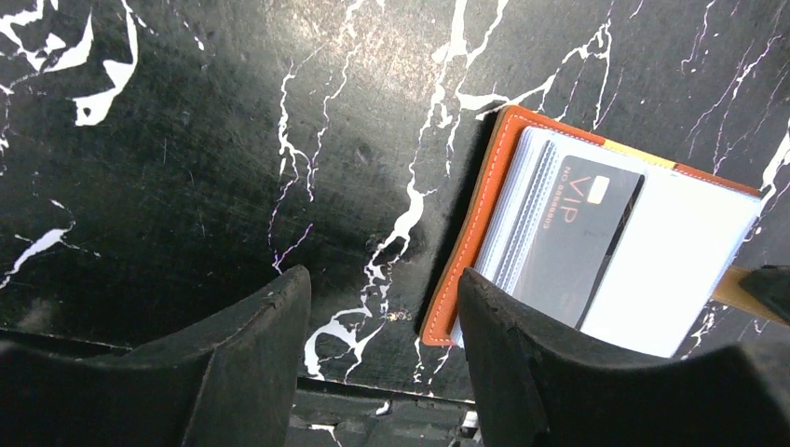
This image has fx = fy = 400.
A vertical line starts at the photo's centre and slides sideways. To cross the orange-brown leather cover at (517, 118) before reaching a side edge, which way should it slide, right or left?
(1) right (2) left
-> (1) right
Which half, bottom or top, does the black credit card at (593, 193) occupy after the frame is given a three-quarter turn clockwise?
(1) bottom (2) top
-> (2) top
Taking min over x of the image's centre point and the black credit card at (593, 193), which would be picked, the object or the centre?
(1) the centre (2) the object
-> (1) the centre
